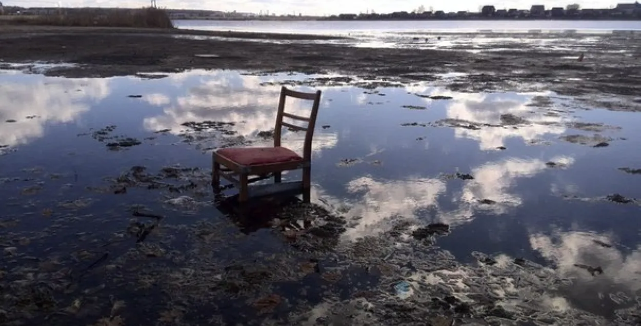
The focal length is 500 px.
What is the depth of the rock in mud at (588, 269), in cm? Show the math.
Edges: (575, 266), (603, 270)
Physical size ≈ 29.3 cm
Apparent size = √((603 − 575)² + (270 − 266)²) = 28 px
Distance = focal length × physical size ÷ apparent size = 500 × 29.3 ÷ 28 = 523.2 cm
